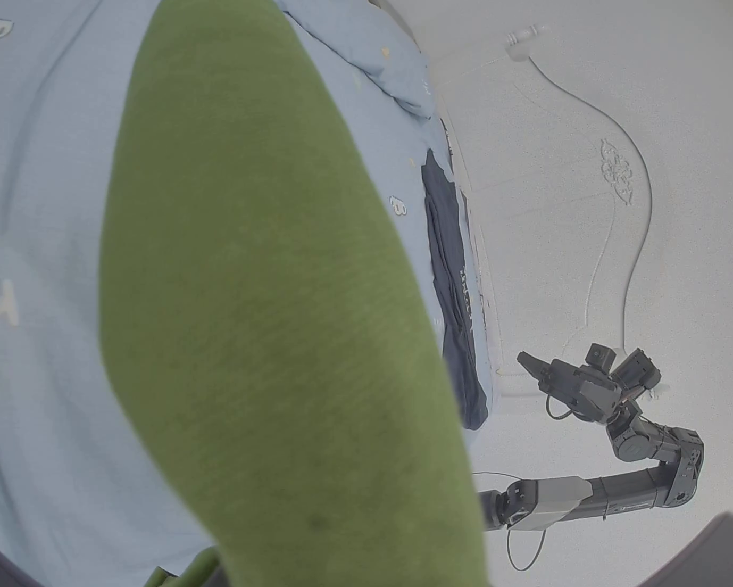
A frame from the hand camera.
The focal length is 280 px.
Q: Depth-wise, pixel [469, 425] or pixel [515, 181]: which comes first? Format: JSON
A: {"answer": "pixel [469, 425]"}
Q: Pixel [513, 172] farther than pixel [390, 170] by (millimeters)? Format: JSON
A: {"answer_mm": 361}
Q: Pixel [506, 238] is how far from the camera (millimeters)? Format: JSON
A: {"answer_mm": 899}
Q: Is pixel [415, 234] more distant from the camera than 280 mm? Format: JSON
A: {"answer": true}
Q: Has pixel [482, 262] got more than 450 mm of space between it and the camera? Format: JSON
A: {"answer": true}
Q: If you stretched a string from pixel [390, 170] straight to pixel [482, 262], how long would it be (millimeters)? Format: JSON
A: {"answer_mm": 578}
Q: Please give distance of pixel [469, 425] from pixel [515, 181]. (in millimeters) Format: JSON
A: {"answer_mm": 804}
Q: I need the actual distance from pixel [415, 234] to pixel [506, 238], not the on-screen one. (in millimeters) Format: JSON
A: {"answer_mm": 521}
